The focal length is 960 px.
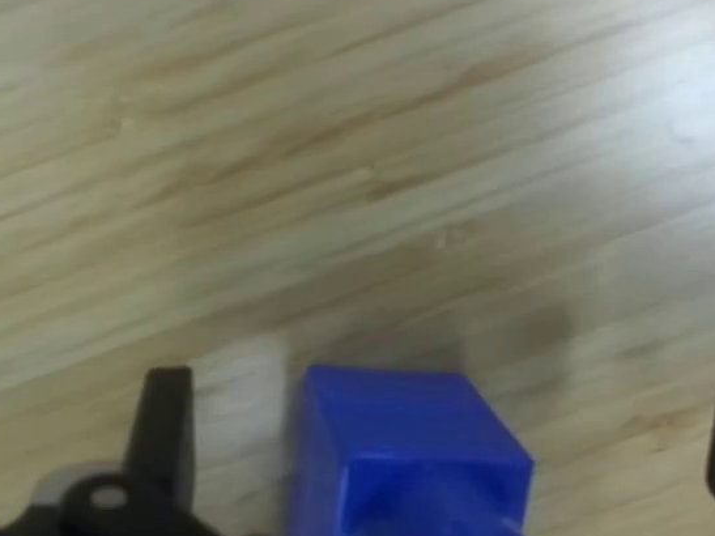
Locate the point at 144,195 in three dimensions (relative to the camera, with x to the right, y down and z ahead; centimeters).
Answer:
(-3.9, -1.3, 17.2)

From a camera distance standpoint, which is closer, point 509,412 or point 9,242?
point 9,242

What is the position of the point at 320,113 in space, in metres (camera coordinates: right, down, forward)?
(-0.007, -0.028, 0.174)

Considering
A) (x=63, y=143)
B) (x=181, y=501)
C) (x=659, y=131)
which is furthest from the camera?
(x=659, y=131)

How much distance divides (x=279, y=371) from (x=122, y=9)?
0.240 ft

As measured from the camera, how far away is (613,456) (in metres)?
0.203

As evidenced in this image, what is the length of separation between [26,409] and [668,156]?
0.132m

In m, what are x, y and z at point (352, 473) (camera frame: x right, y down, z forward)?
(-0.001, 0.033, 0.155)

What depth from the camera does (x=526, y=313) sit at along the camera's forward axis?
0.191 metres

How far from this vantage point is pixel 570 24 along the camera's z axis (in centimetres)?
17.9

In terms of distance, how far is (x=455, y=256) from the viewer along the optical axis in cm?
18.7

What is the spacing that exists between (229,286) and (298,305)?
0.55 inches

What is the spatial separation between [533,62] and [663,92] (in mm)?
26

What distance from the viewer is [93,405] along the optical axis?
18.1 centimetres

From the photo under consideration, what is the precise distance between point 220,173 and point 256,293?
0.079 ft

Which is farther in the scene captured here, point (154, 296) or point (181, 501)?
point (154, 296)

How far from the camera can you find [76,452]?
183mm

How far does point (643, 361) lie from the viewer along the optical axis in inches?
7.79

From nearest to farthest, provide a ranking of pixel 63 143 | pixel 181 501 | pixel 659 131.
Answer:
pixel 181 501 < pixel 63 143 < pixel 659 131

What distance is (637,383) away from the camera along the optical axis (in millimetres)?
199

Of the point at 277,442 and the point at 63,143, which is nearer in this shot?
the point at 63,143

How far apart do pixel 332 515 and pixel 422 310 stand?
0.047 metres

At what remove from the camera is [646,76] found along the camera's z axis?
18.5 cm
